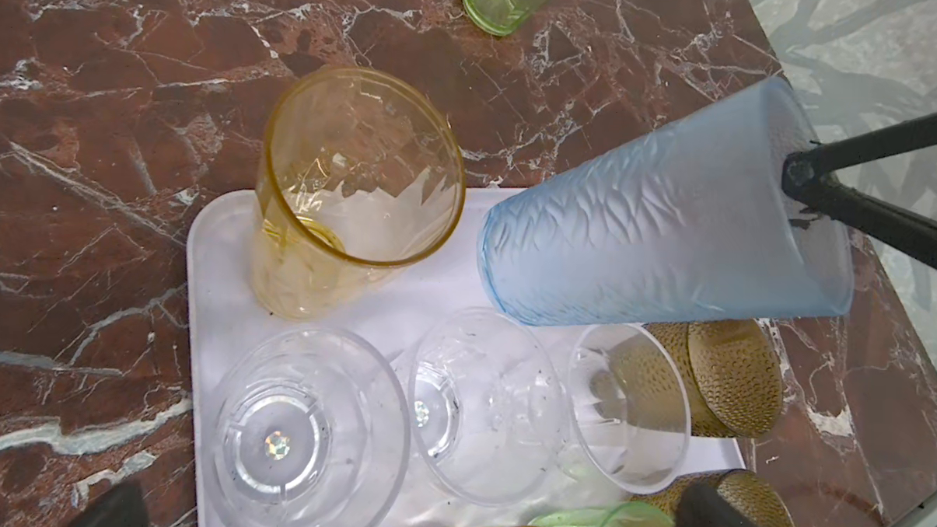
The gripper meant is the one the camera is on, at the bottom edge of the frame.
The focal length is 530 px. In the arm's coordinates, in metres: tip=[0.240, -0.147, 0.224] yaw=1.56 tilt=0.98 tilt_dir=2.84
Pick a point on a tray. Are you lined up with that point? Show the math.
Tray: at (432, 289)
Going straight down, the gripper lands at: (248, 504)
Gap right in the picture ≈ 0.106 m
Gap up in the picture ≈ 0.121 m
Picture right, in the arm's axes = (cos(yaw), sin(yaw)) = (cos(1.56), sin(1.56)) = (0.011, 1.000)
Picture up, in the arm's axes = (-sin(yaw), cos(yaw)) = (-1.000, 0.011)
Move = gap right × picture right + gap up × picture up = 0.106 × (0.011, 1.000) + 0.121 × (-1.000, 0.011) = (-0.120, 0.107) m
New position = tip + move = (0.240, -0.147) + (-0.120, 0.107) = (0.120, -0.040) m
Distance to move = √((-0.120)² + 0.107²) = 0.161 m
Lined up (within 0.02 m)? 0.161 ≥ 0.02, so no
